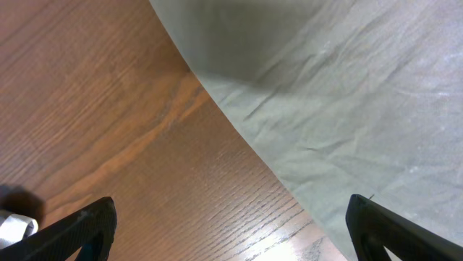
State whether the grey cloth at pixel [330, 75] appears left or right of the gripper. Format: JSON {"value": "right"}
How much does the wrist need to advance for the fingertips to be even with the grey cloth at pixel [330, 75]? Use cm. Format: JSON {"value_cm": 14.0}
